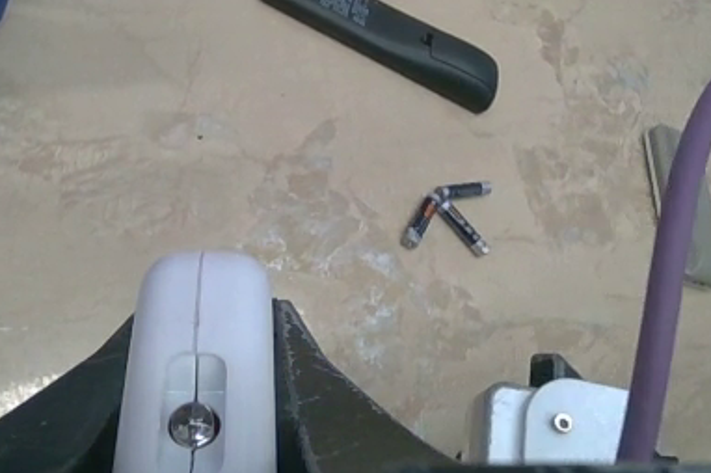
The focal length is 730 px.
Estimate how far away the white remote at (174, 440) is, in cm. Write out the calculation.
Actual span ≈ 1.7 cm
Edge pixels: (118, 440), (276, 440)
Apparent span = 276 - 118 = 158 px
Distance from the camera = focal length * actual span / apparent span = 730 * 1.7 / 158 = 7.9 cm
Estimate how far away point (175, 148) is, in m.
0.42
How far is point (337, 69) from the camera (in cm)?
49.2
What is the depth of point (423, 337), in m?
0.43
